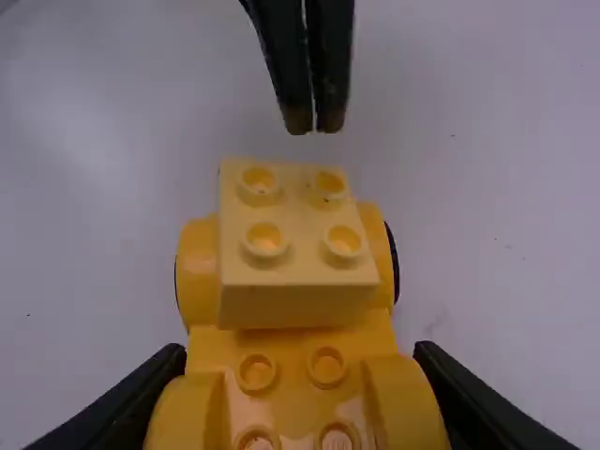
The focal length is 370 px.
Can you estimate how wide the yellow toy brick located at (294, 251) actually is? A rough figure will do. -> ~31 mm
